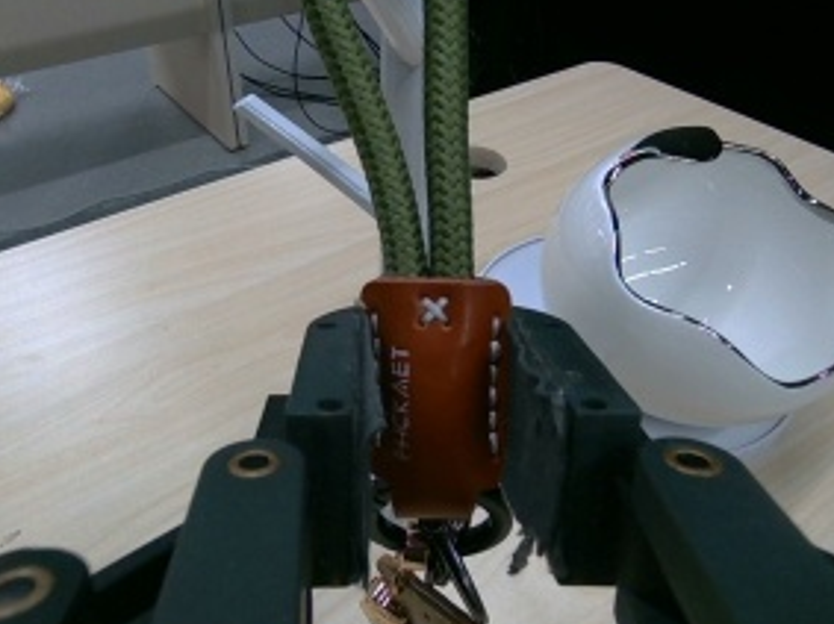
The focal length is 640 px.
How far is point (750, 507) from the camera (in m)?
0.063
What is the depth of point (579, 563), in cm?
8.0
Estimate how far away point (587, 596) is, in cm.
25.0
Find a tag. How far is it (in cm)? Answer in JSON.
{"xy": [437, 316], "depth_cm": 10.0}
